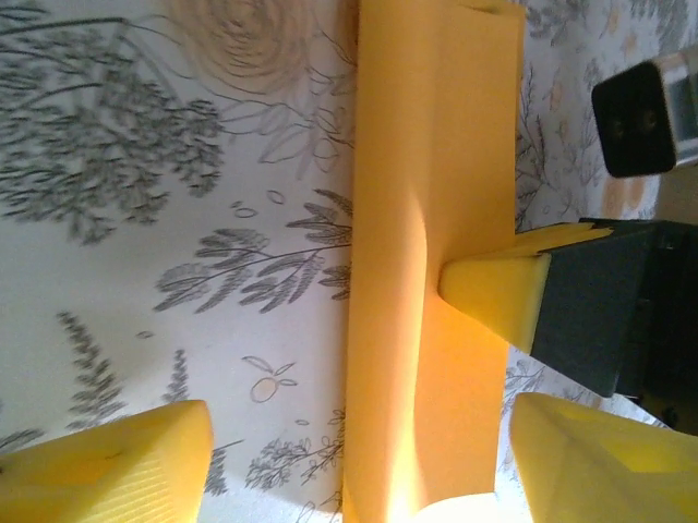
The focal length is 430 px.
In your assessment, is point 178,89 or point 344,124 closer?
point 178,89

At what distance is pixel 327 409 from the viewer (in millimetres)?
148

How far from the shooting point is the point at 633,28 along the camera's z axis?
24.5cm

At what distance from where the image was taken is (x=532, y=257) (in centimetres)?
13.9

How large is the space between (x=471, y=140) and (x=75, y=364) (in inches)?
5.24

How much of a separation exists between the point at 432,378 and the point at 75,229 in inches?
4.96

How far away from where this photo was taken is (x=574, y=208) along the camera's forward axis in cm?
24.1

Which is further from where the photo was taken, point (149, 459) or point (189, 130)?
point (189, 130)

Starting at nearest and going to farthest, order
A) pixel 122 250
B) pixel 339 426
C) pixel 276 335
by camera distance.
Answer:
pixel 122 250
pixel 276 335
pixel 339 426

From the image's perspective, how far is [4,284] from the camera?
8.5 cm

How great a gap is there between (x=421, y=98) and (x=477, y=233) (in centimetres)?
5.5

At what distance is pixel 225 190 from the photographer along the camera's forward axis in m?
0.110

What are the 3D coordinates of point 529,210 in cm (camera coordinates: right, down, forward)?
(8.7, -2.5, 20.9)

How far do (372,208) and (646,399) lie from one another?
12.1cm

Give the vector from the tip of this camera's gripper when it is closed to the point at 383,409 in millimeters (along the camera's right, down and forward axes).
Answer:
(9, 16, 51)

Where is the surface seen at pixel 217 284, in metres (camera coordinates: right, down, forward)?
(-0.036, 0.006, 0.113)

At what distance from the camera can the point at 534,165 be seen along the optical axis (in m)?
0.204

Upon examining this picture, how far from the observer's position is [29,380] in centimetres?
9.0

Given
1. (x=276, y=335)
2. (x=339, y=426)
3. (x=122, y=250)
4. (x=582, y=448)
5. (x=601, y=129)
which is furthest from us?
(x=601, y=129)

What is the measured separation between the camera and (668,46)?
0.285 meters

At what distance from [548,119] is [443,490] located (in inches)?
6.90

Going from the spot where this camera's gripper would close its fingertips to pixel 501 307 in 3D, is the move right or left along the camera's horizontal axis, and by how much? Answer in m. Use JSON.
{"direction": "right", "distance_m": 0.049}

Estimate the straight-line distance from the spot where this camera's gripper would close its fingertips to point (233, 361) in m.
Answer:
0.045

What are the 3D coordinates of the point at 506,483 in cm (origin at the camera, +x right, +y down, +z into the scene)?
(9.2, 13.3, 25.3)

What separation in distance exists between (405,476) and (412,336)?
55mm

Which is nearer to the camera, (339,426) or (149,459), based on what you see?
(149,459)

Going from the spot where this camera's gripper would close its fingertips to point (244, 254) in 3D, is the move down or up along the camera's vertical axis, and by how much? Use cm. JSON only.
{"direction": "up", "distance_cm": 3.6}
